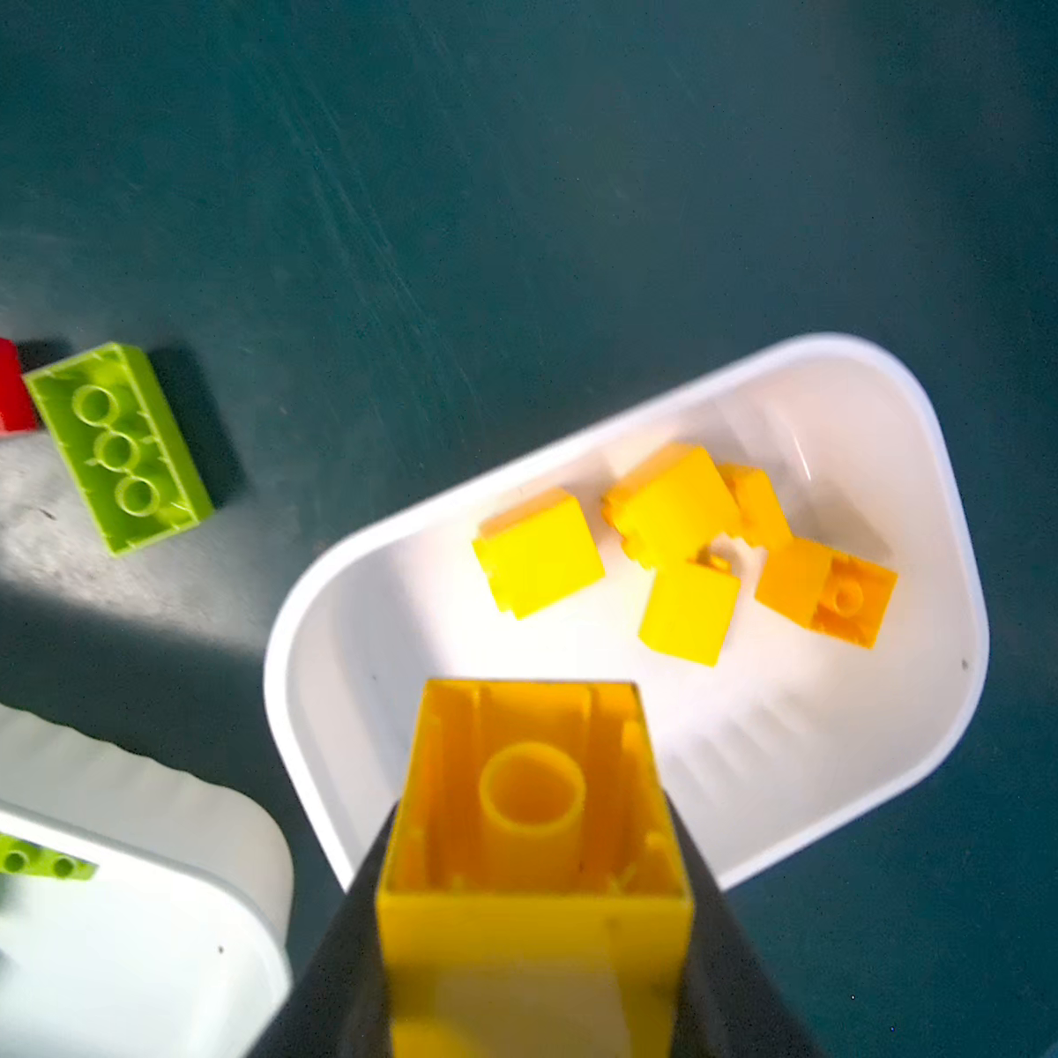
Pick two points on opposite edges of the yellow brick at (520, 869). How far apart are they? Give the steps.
Physical size ≈ 3.4 cm
Edge pixels: (382, 869), (684, 869)
Size in the image = 684 − 382 = 302 px
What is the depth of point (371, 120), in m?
0.227
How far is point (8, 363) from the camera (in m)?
0.207
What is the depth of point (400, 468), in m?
0.241
